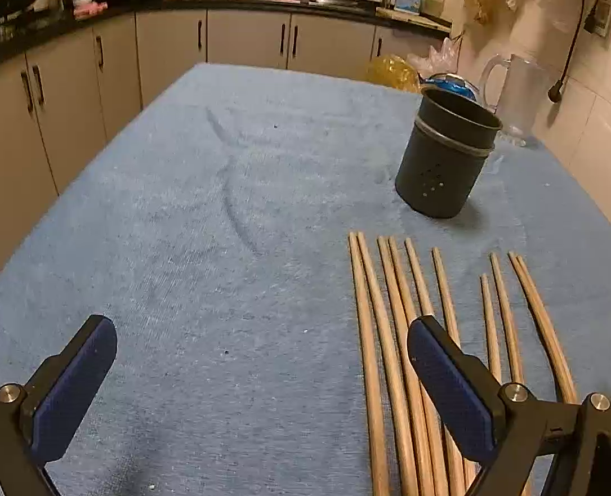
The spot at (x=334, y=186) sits 31.7 centimeters from the camera.
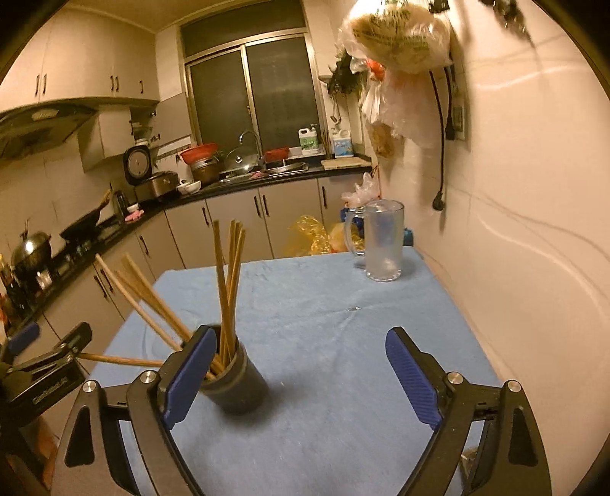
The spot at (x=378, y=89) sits 66.7 centimeters from the camera.
